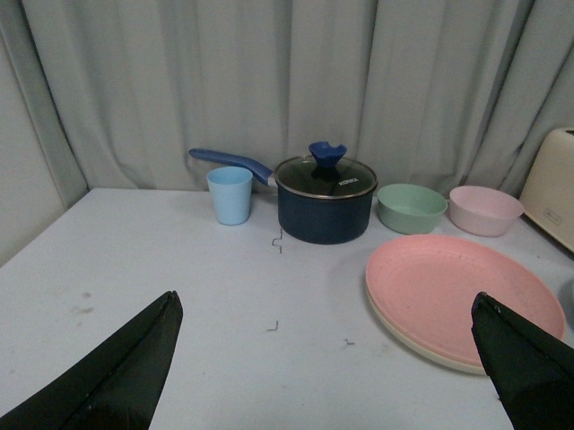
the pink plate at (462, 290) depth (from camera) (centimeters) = 47.1
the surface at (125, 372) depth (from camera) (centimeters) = 7.2
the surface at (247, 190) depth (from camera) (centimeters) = 60.3
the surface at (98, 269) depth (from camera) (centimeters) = 52.1
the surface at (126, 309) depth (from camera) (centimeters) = 45.2
